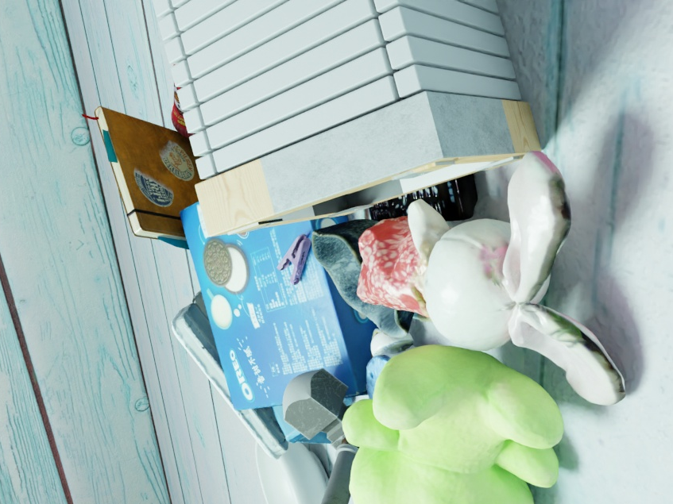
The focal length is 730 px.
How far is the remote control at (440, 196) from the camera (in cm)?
55.4
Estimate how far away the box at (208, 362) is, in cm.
90.8
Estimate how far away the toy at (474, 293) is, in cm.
45.3
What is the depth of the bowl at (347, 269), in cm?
59.3
